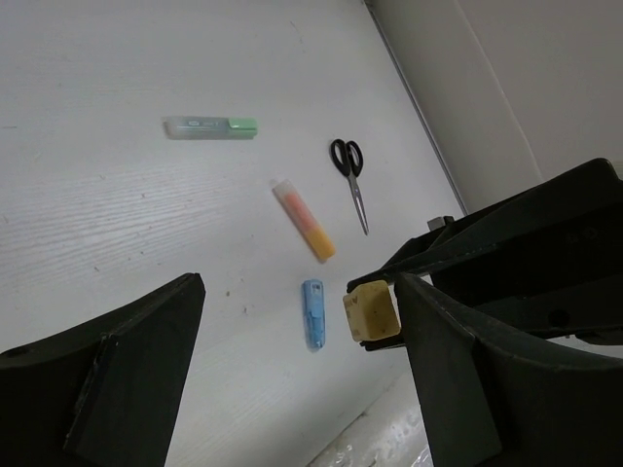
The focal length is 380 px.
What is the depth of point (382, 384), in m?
0.517
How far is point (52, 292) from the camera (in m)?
0.321
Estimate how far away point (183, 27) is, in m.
0.493
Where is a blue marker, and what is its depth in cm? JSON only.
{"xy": [312, 287], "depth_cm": 47.8}
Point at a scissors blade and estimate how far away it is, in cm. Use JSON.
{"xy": [355, 192], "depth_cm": 60.0}
